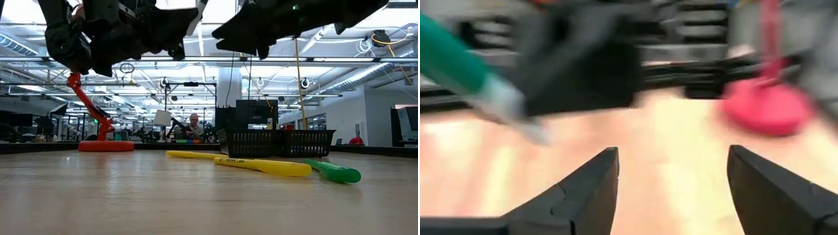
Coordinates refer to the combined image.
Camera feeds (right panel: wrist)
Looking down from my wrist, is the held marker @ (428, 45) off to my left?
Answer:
yes
